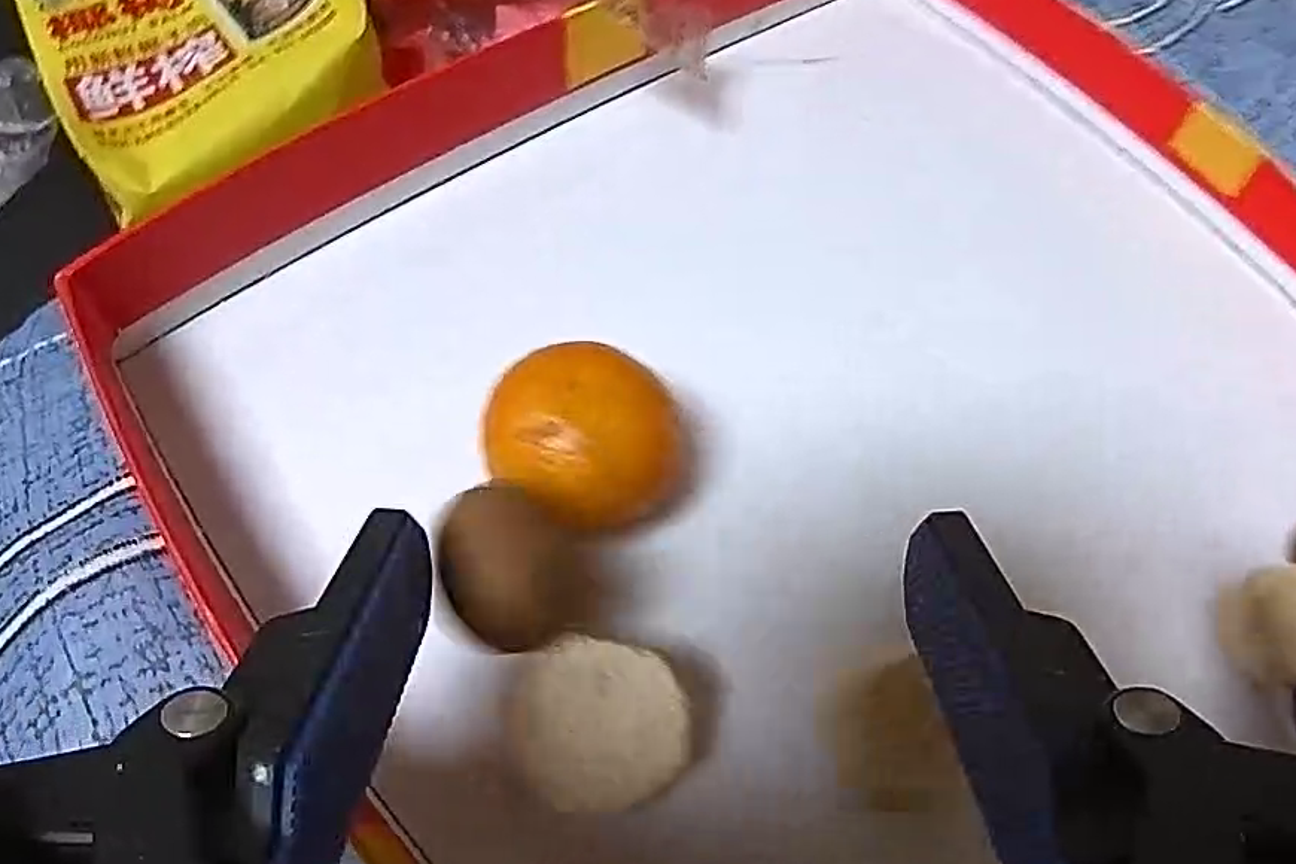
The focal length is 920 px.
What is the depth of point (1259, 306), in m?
0.22
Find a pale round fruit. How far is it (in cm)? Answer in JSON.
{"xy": [599, 723], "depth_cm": 12.5}
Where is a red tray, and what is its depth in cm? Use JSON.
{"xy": [1214, 149], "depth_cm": 22.7}
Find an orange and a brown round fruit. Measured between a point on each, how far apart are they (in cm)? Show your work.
Orange: at (584, 455), depth ≈ 14.0 cm
Brown round fruit: at (507, 566), depth ≈ 12.7 cm
Difference in the image plane ≈ 1.8 cm
Depth difference = 14.0 - 12.7 = 1.3 cm
Distance = √(difference in the image plane² + depth difference²) = √(1.8² + 1.3²) = 2.2 cm
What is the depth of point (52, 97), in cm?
53.8
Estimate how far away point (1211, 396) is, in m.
0.20
